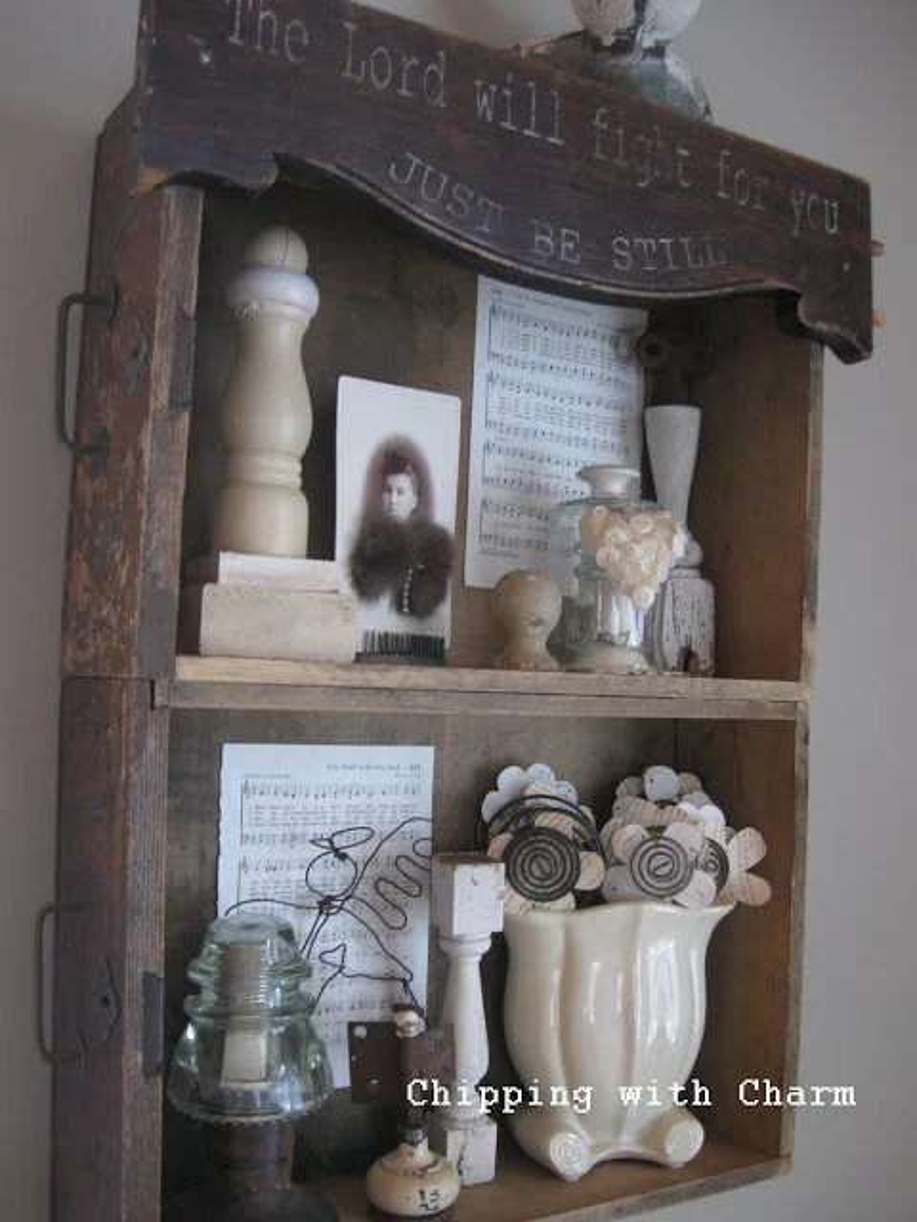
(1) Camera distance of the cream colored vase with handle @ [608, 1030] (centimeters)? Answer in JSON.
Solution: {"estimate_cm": 101.7}
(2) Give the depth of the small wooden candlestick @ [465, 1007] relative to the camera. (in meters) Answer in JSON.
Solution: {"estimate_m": 0.994}
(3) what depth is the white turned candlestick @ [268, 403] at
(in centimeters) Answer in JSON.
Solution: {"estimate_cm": 91.2}
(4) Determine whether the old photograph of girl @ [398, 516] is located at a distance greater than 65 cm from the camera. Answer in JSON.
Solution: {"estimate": true}
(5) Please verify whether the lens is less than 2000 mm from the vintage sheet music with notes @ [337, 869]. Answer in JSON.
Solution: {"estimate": true}
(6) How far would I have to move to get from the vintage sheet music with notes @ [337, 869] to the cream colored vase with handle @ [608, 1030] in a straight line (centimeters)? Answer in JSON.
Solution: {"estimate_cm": 17.5}
